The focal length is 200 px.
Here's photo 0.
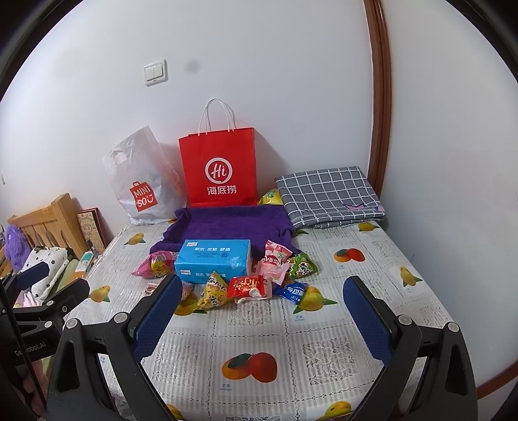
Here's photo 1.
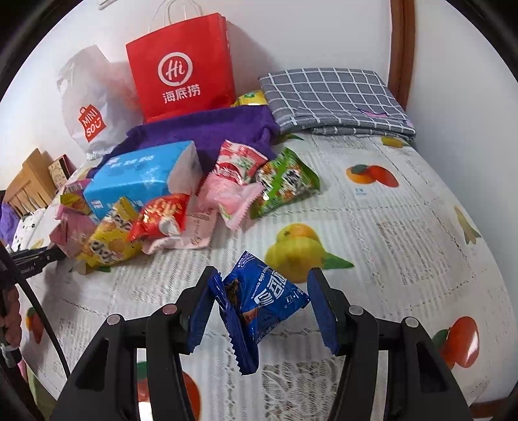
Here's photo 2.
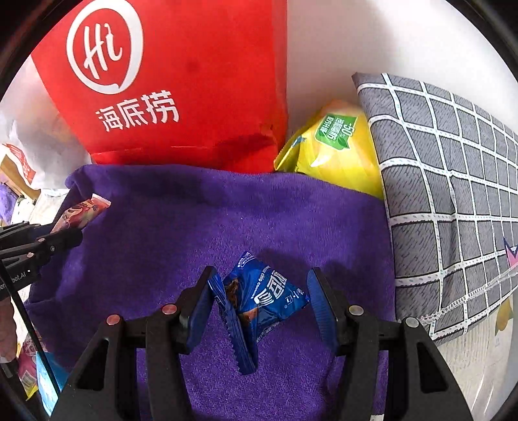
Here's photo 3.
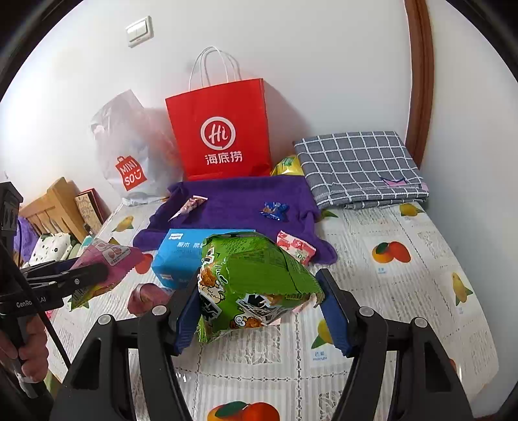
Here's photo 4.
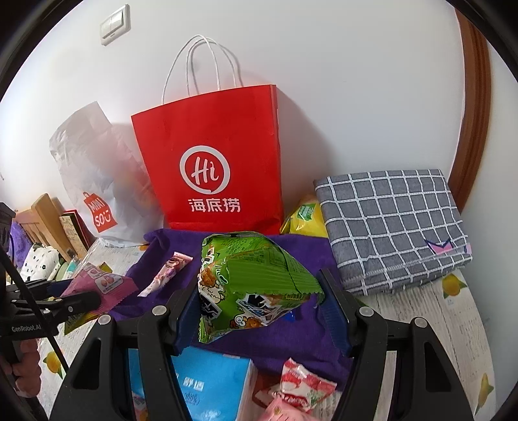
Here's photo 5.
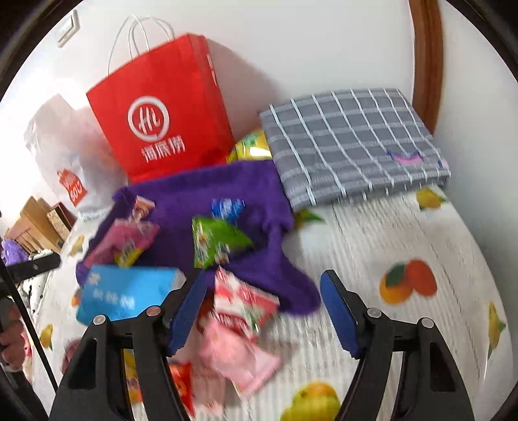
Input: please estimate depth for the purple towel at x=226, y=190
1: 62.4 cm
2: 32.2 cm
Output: 2
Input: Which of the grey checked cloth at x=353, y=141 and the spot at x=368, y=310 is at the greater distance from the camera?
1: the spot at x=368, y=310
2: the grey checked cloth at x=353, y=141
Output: 2
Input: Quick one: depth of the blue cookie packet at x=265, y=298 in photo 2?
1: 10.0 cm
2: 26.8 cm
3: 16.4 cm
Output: 1
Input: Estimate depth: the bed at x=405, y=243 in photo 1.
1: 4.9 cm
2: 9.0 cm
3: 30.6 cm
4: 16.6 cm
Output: 4
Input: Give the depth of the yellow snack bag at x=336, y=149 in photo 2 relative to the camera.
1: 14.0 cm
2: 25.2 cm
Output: 1
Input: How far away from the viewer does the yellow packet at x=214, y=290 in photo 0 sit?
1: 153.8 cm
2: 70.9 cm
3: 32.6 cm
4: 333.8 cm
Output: 3
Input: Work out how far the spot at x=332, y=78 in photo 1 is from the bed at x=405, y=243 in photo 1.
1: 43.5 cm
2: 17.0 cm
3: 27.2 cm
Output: 1
